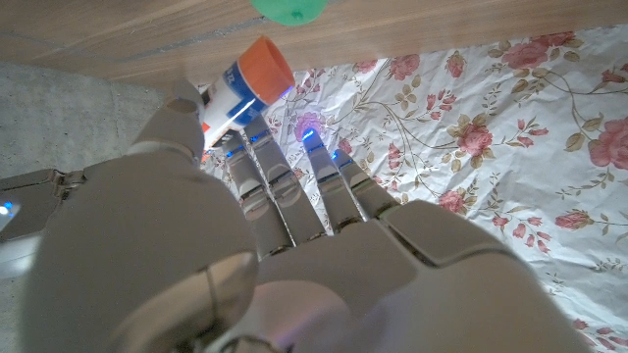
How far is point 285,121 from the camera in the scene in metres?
0.640

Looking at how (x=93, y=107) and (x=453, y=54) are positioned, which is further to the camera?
(x=93, y=107)

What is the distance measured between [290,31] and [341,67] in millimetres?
209

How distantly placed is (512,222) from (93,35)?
0.824 metres

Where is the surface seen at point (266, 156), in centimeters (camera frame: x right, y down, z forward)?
(-2.5, -1.3, 12.8)

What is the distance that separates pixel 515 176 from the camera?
413mm

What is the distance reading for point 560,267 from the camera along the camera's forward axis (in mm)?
399

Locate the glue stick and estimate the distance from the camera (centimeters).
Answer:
[240, 80], 11.1 centimeters

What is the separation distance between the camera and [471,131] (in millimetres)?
436

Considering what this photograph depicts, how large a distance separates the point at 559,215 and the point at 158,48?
0.804 metres

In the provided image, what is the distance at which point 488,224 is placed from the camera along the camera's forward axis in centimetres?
43.8

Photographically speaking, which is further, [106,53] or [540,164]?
[106,53]

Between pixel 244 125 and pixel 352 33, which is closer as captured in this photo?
pixel 244 125

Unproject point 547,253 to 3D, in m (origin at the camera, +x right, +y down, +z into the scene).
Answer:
(0.437, 0.122, 0.405)

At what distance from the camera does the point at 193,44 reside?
0.421 meters

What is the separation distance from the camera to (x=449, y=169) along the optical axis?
1.515ft

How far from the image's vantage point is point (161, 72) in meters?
0.597

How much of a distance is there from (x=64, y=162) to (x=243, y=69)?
0.808 metres
